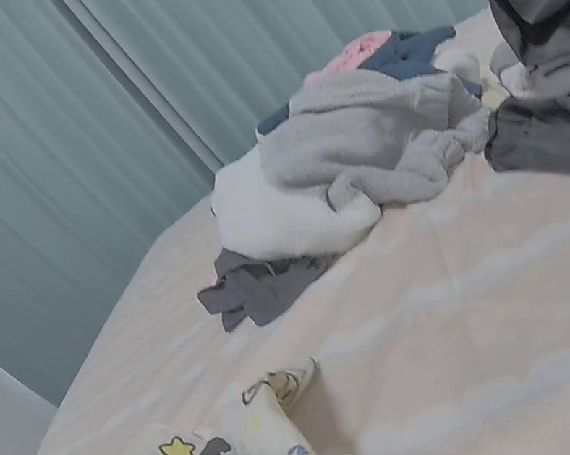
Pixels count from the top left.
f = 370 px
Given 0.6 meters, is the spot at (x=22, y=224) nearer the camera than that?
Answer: no
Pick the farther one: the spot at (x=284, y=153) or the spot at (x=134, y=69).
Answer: the spot at (x=134, y=69)
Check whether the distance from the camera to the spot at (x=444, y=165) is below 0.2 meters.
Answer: no
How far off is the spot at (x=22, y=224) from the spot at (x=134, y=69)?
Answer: 0.828 meters
